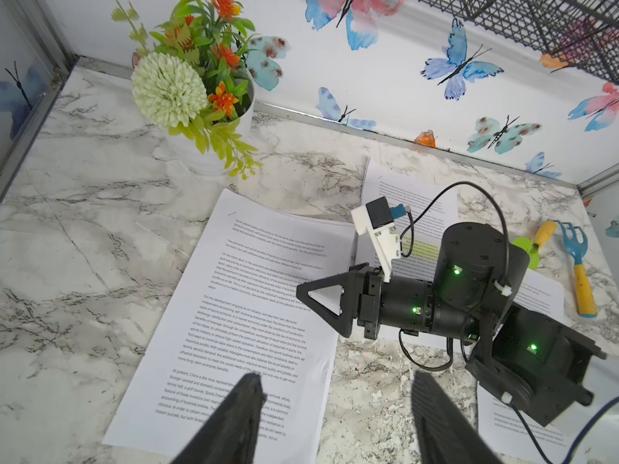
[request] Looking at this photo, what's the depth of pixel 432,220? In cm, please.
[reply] 48cm.
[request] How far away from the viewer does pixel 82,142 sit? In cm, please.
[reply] 39cm.
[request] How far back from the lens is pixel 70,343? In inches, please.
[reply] 12in.
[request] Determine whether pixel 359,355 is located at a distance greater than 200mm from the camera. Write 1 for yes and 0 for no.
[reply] 1
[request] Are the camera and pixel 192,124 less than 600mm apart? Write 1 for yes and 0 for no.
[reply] 1
